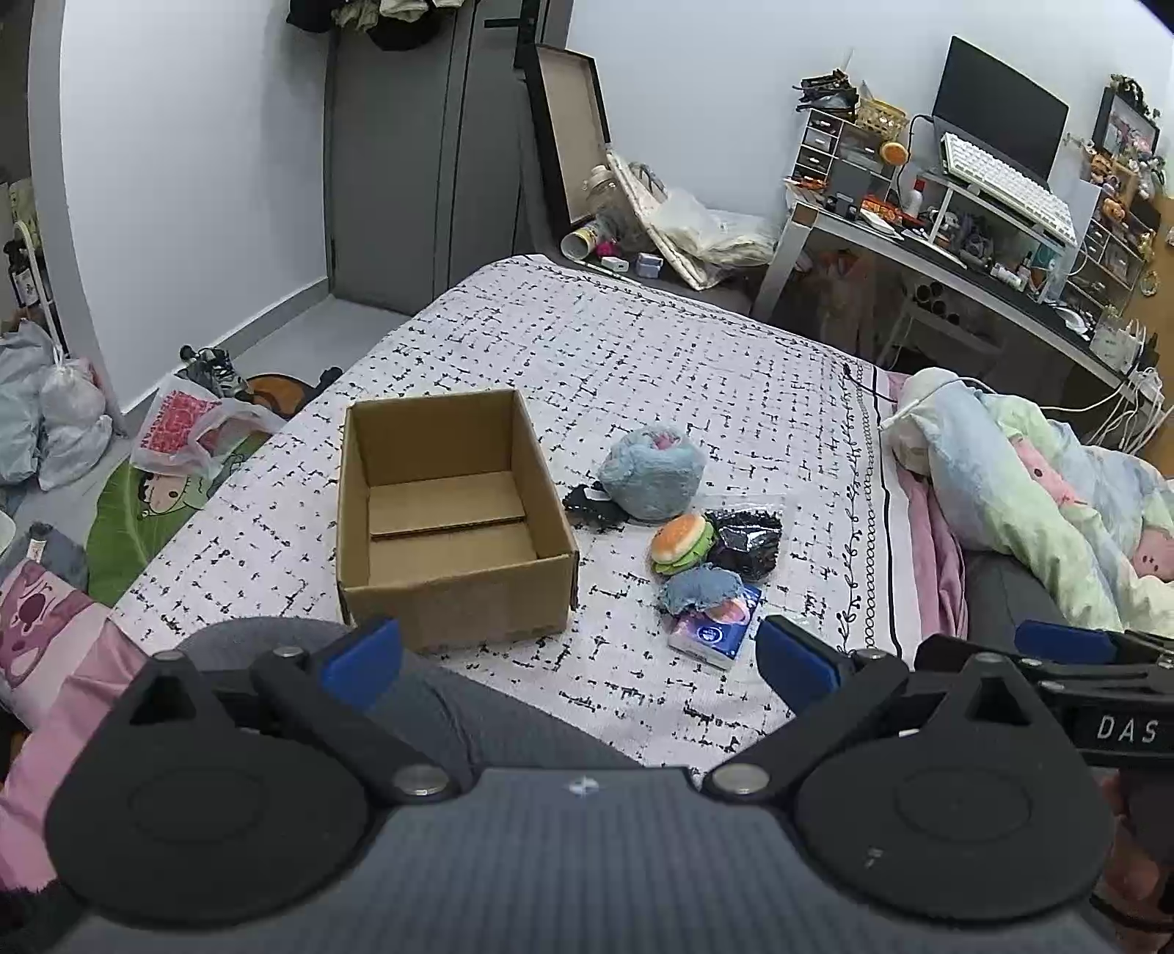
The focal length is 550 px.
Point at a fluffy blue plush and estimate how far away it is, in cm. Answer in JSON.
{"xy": [650, 475], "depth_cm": 46.4}
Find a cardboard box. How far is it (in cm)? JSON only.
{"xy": [454, 531], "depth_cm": 45.9}
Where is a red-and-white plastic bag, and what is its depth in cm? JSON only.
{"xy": [193, 428], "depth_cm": 96.6}
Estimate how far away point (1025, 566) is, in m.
0.431
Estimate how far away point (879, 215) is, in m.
0.869
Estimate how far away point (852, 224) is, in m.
0.726
